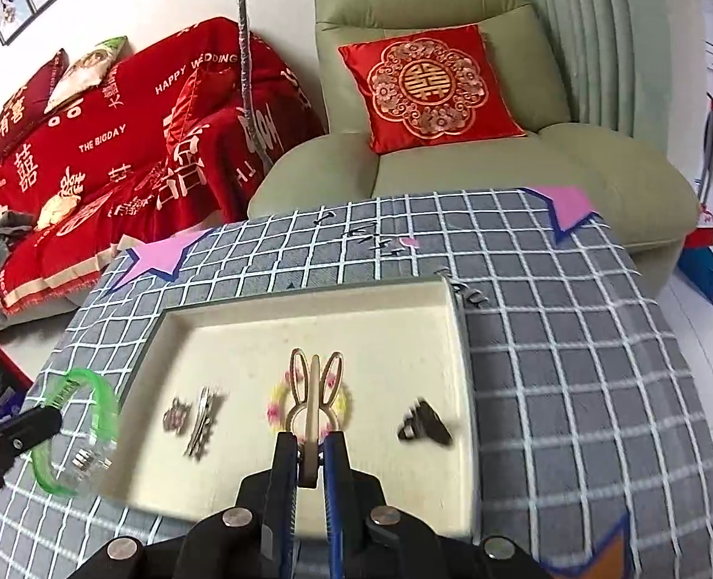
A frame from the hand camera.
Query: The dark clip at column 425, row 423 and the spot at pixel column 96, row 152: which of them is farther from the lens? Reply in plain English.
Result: The spot at pixel column 96, row 152 is the farther one.
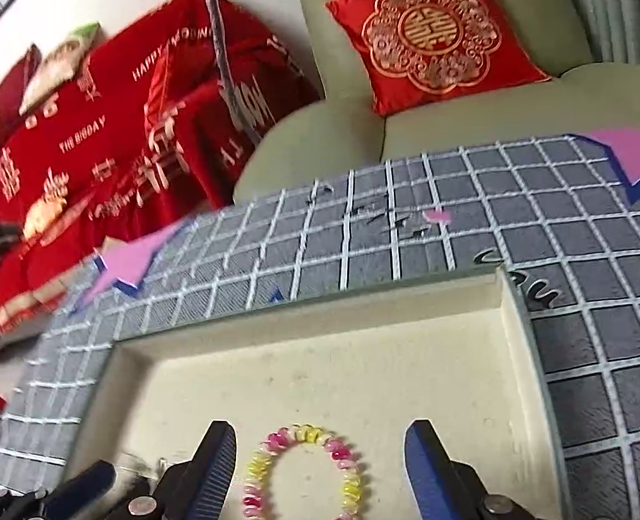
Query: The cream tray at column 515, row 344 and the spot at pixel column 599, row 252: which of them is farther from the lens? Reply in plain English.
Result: The spot at pixel column 599, row 252 is the farther one.
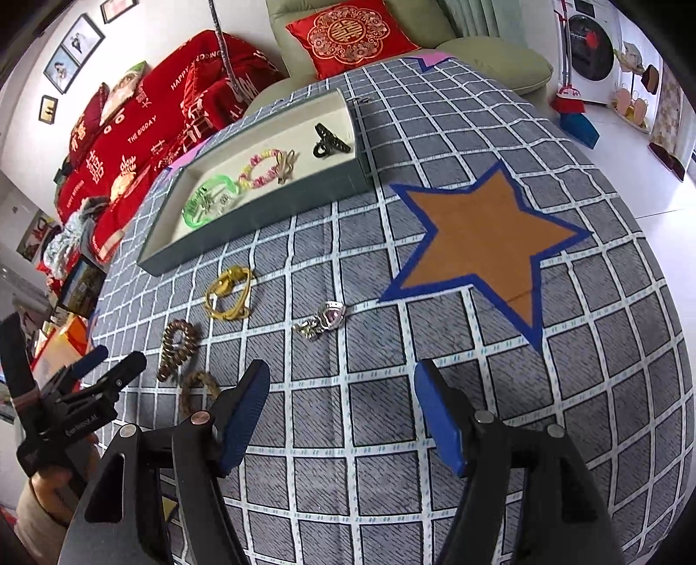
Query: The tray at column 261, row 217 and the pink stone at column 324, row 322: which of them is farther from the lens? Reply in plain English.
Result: The tray is the farther one.
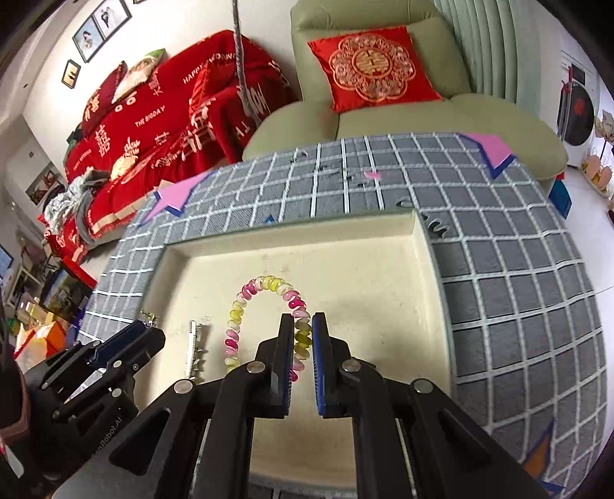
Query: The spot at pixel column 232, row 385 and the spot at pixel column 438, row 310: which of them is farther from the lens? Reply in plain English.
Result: The spot at pixel column 438, row 310 is the farther one.
